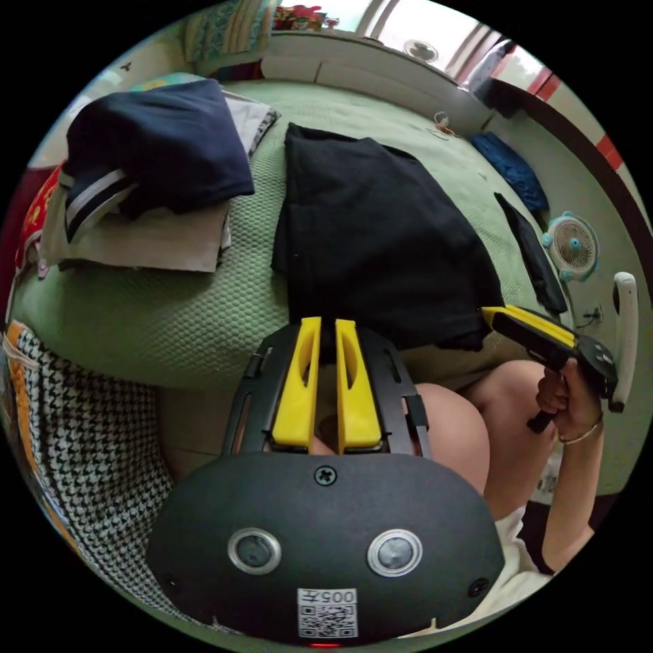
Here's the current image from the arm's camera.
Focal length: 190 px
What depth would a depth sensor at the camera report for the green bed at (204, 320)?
0.172 m
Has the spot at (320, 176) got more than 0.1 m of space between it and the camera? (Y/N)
Y
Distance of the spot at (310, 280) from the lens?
0.185 m
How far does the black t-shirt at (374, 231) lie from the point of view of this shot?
0.199 m
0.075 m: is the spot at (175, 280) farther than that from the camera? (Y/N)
Y
